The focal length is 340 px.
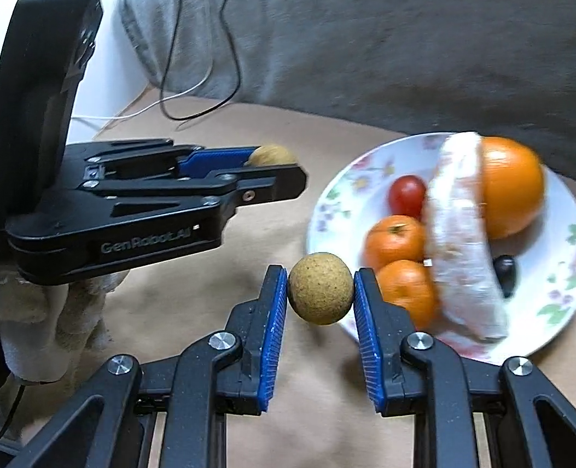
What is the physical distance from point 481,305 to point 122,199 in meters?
0.153

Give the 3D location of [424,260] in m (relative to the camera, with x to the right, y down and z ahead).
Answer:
(0.079, 0.017, 0.185)

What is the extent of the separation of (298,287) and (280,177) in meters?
0.065

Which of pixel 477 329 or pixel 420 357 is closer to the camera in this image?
pixel 420 357

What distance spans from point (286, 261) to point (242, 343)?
0.507 ft

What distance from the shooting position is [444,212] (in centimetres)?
13.9

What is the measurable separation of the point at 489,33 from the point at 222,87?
33.6 cm

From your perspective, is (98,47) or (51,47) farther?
(98,47)

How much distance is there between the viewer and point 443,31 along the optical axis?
18.8 centimetres

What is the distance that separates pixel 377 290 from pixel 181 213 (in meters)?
0.071

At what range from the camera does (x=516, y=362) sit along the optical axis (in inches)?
2.59

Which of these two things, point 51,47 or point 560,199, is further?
point 560,199

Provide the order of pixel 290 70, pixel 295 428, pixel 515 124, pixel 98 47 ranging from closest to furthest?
1. pixel 295 428
2. pixel 515 124
3. pixel 290 70
4. pixel 98 47

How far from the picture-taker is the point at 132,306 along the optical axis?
24.8cm

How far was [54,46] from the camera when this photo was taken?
77mm

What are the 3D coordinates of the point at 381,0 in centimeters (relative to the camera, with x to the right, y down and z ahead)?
(6.7, -17.0, 19.7)

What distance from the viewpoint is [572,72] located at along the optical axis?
0.143 meters

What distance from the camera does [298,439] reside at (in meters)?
0.160

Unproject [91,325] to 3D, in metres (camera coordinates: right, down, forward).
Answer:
(-0.107, 0.052, 0.156)

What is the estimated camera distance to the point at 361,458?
0.145m

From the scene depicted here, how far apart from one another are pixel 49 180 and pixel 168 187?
5.3 cm

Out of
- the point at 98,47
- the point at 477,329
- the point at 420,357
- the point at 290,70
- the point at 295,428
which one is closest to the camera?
the point at 420,357

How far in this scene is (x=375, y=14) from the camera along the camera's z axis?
21.0cm
